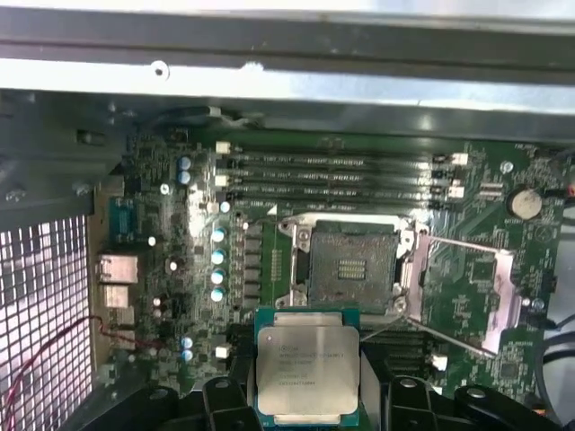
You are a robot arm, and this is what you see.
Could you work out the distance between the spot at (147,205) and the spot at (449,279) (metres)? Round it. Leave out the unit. 0.22
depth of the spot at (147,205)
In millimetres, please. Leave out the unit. 243
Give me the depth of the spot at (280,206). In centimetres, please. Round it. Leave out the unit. 24
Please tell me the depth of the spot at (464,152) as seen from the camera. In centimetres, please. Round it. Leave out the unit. 24
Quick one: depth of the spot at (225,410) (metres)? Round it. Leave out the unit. 0.09
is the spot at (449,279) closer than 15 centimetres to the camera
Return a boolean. False
